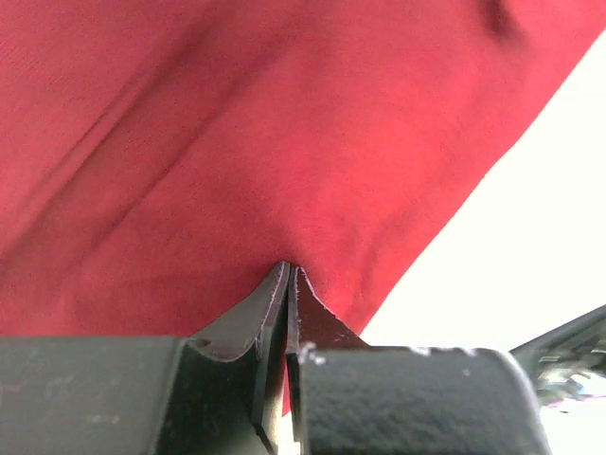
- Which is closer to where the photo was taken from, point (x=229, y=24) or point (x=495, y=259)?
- point (x=229, y=24)
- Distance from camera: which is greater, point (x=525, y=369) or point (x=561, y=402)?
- point (x=561, y=402)
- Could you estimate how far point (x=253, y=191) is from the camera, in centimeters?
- 13.3 centimetres
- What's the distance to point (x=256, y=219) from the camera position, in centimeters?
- 13.8 centimetres
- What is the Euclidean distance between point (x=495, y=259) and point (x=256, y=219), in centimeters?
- 16.0 centimetres
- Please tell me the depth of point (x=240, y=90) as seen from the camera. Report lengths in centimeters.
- 11.8 centimetres
